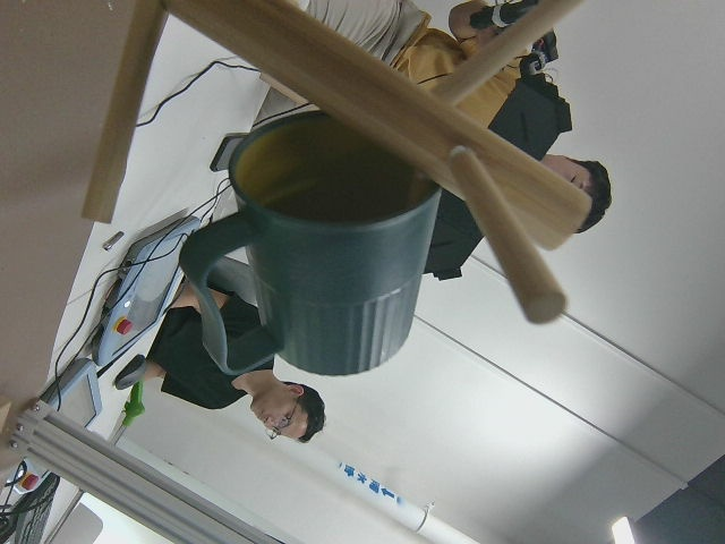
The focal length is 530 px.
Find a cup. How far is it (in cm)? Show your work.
Location: (290, 172)
Opposite edges: (226, 217), (412, 316)
Size in the image = √((412 - 226)² + (316 - 217)²) = 211 px
Physical size ≈ 8.0 cm
Depth = focal length · physical size / size in the image = 530 · 8.0 / 211 = 20.1 cm
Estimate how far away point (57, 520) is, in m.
1.59
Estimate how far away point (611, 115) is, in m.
2.21
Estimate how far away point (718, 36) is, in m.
2.04
